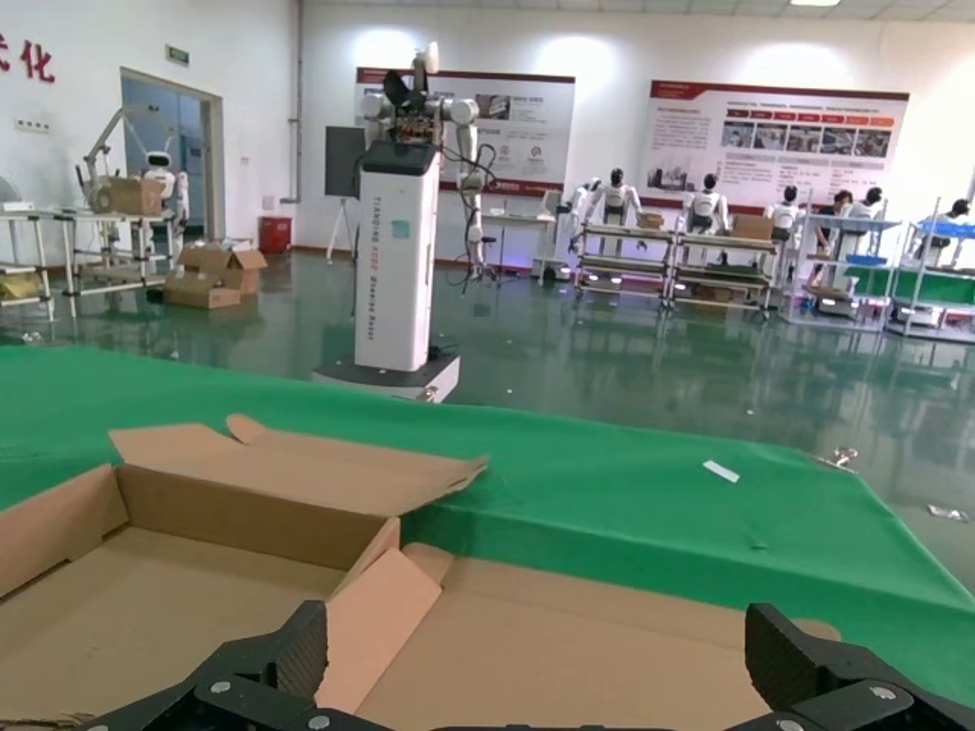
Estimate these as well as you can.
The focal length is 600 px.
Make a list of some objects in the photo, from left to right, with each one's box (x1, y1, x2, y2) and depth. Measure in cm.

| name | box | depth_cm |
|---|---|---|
| open cardboard box | [0, 416, 484, 720] | 40.8 |
| metal workbench | [0, 209, 178, 321] | 466.5 |
| open cardboard box | [165, 270, 242, 311] | 473.8 |
| green exit sign | [166, 46, 190, 67] | 525.7 |
| red box | [259, 216, 292, 254] | 653.1 |
| white humanoid robot | [312, 44, 492, 402] | 250.2 |
| wall poster board | [355, 67, 574, 196] | 617.7 |
| white humanoid robot | [568, 177, 602, 253] | 607.6 |
| metal workbench | [573, 224, 675, 308] | 620.6 |
| white humanoid robot | [583, 168, 641, 257] | 602.7 |
| wall poster board | [638, 81, 909, 210] | 595.1 |
| metal workbench | [670, 233, 780, 320] | 587.9 |
| white humanoid robot | [682, 174, 730, 265] | 599.5 |
| white humanoid robot | [765, 186, 804, 282] | 583.8 |
| metal workbench | [778, 215, 902, 332] | 583.5 |
| white humanoid robot | [833, 187, 885, 292] | 581.9 |
| metal workbench | [887, 222, 975, 343] | 554.6 |
| white humanoid robot | [913, 198, 970, 268] | 506.8 |

